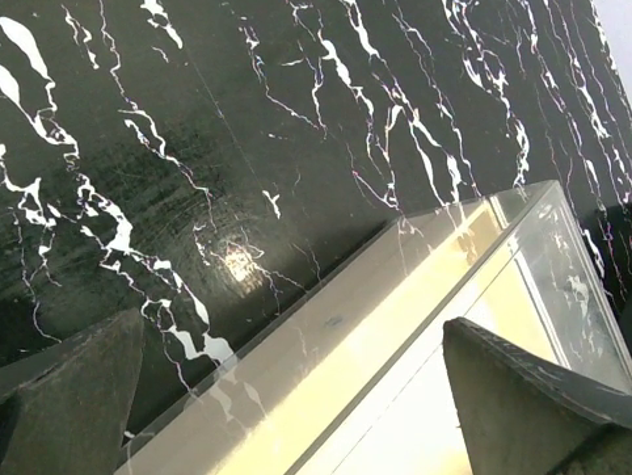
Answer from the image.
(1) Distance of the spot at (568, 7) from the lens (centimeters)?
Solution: I'd say 52.9 cm.
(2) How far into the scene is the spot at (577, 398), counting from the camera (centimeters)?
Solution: I'd estimate 8.5 cm.
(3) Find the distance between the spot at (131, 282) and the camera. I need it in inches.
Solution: Around 8.4 in.
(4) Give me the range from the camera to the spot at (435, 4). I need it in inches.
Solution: Roughly 15.2 in.
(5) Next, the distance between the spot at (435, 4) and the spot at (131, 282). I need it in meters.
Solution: Around 0.305 m.
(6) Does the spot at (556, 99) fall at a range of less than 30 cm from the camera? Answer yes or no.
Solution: No
